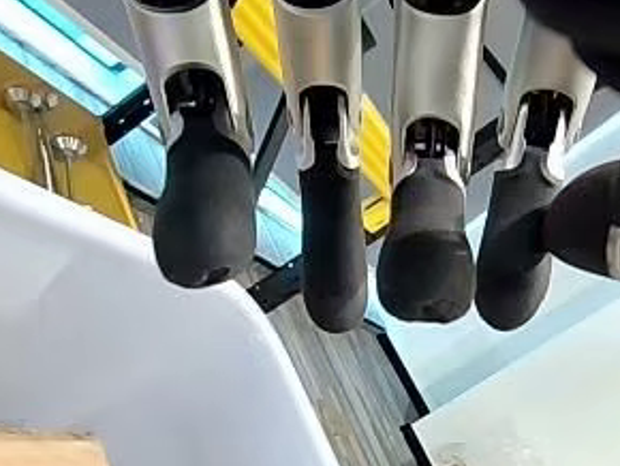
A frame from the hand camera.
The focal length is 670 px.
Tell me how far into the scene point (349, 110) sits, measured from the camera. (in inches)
Roughly 6.3 inches

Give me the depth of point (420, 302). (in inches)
Roughly 5.2 inches

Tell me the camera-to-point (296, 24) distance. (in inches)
Roughly 5.5 inches

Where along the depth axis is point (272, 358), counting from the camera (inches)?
Roughly 12.4 inches

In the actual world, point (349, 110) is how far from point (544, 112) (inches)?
Roughly 1.7 inches

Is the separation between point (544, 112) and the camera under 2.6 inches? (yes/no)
No

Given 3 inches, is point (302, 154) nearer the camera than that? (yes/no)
No

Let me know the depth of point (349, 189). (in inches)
Roughly 6.5 inches

